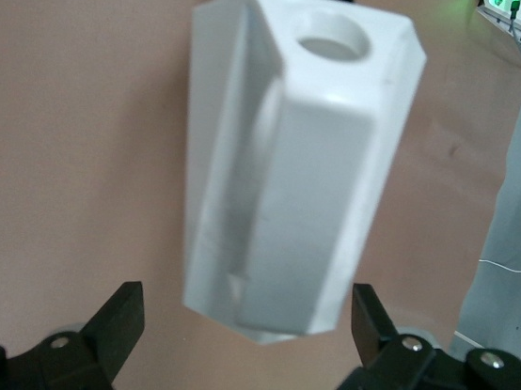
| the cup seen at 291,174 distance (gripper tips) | 63mm |
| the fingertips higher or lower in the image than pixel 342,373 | higher |
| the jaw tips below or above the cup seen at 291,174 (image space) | below |
